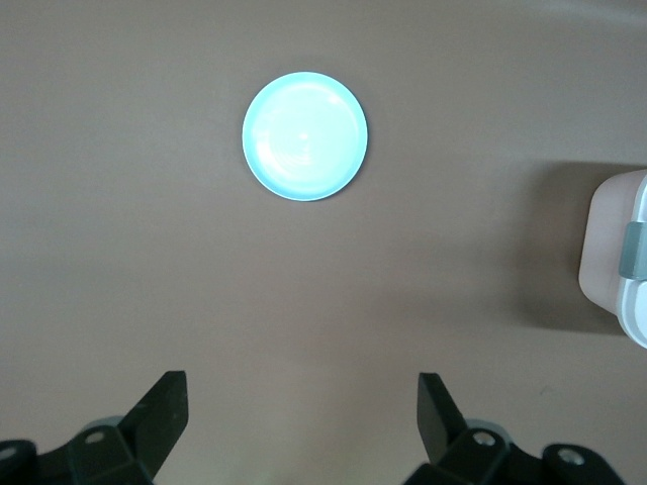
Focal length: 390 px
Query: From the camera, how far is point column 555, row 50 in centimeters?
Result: approximately 55.2 centimeters
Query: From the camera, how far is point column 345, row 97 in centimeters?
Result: approximately 56.7 centimeters
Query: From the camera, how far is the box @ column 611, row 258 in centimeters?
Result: approximately 49.5 centimeters
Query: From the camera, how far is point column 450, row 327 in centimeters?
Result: approximately 61.8 centimeters
